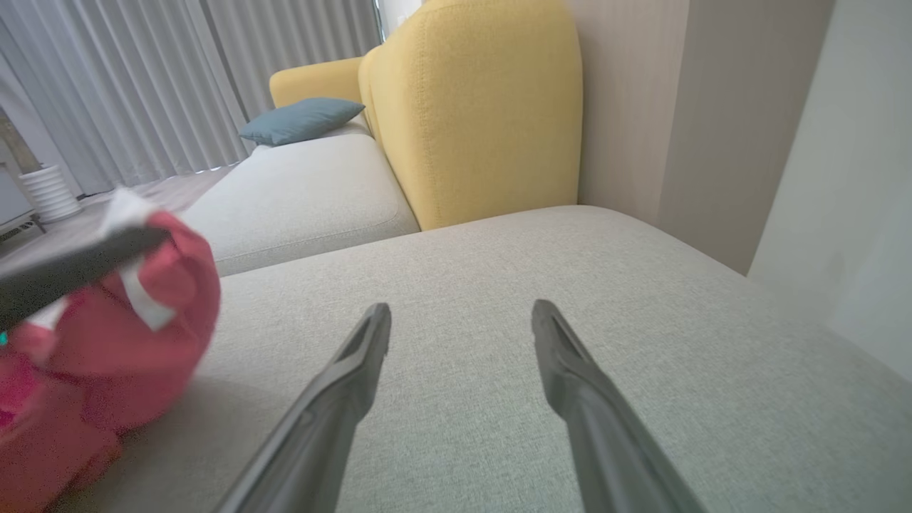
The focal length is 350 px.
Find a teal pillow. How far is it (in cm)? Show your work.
Position in the image: (299, 122)
Opposite edges: (248, 139), (357, 102)
Span in the image = sqrt((357 - 248)^2 + (139 - 102)^2) = 115 px
Real span: about 54.6 cm
Depth = focal length * real span / span in the image = 350 * 54.6 / 115 = 166.2 cm
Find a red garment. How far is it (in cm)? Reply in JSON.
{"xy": [100, 358], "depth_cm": 17.9}
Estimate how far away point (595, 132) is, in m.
0.61
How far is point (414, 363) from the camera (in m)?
0.28
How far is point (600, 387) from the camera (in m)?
0.08
